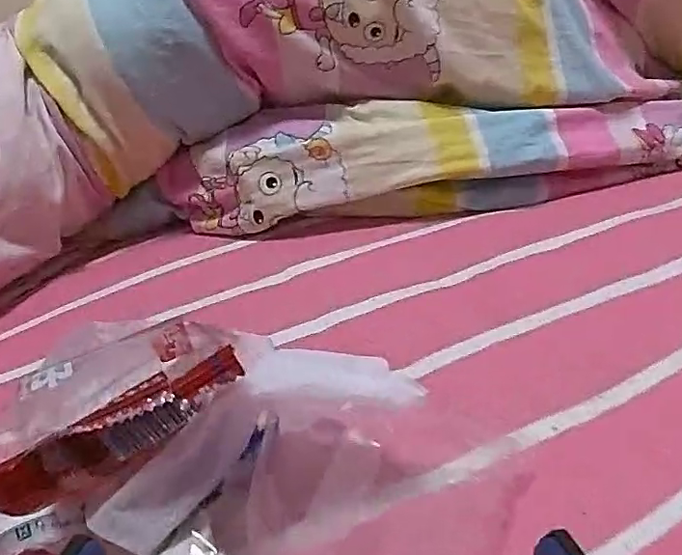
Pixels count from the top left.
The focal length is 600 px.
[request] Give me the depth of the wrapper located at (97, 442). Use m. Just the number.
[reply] 0.155
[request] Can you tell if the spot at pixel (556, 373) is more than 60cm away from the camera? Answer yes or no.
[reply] No
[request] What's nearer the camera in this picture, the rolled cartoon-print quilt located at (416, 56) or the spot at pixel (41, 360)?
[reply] spot at pixel (41, 360)
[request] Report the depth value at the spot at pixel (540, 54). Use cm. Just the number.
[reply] 43.2
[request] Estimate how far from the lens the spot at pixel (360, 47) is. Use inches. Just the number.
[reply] 16.2
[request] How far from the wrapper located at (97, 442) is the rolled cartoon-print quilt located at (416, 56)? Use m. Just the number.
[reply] 0.354
